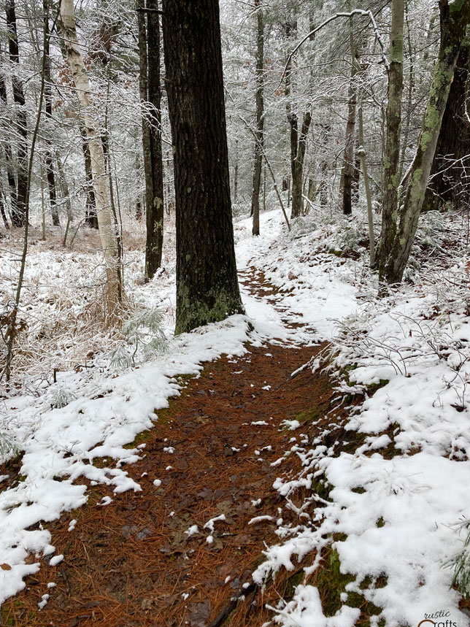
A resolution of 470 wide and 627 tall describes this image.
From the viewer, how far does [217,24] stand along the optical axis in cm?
434

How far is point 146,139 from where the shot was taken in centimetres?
931

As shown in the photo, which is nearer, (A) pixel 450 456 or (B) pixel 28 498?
(A) pixel 450 456

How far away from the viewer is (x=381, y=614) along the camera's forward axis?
4.38 feet

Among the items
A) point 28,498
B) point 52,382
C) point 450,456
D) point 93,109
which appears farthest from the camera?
point 93,109

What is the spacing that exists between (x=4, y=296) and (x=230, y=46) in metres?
13.4

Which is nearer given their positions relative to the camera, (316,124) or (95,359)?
(95,359)

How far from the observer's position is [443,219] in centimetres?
855

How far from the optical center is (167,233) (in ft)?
56.7

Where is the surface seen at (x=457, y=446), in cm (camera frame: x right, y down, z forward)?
(112, 67, 179)

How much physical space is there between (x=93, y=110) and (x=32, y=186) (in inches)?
634

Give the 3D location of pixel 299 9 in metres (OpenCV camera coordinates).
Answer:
(1.68, -7.91, 9.17)

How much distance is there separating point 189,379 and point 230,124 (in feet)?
56.5

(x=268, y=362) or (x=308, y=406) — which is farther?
(x=268, y=362)

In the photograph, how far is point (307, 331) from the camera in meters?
6.00

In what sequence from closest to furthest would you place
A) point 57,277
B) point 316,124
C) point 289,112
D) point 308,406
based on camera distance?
point 308,406
point 57,277
point 289,112
point 316,124

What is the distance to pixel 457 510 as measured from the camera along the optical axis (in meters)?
1.48

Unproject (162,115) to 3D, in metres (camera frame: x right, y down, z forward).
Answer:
(-2.05, -5.58, 10.02)

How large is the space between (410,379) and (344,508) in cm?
104

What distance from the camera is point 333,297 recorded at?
7441mm

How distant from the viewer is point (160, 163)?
973 cm

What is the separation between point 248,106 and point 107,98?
1414 cm

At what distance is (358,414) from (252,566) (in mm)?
1166
